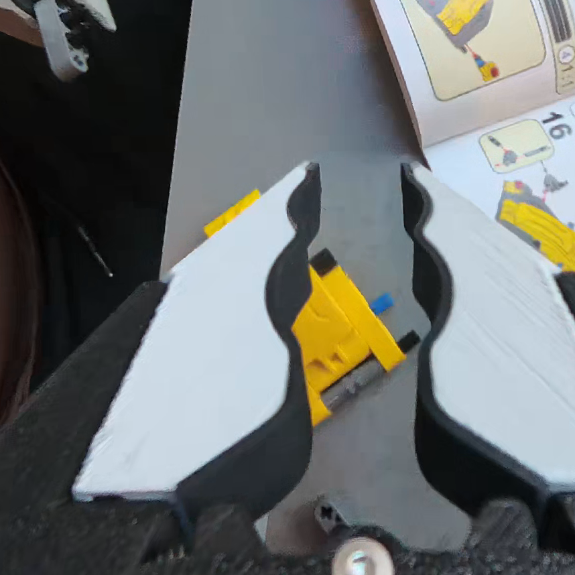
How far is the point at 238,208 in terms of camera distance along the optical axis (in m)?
0.194

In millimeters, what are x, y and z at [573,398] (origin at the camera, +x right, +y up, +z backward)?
(40, -15, -71)

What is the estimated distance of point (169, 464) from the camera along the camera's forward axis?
71 millimetres

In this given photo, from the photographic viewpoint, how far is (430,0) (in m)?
0.159

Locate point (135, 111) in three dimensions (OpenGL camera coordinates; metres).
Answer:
(-0.091, 0.114, -0.346)

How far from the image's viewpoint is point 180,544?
6.9 centimetres

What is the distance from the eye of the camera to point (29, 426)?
78 mm

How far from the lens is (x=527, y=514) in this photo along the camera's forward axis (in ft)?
0.197

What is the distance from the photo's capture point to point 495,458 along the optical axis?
6.6cm

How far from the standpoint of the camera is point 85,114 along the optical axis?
343 millimetres

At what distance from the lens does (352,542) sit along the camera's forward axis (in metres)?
0.059
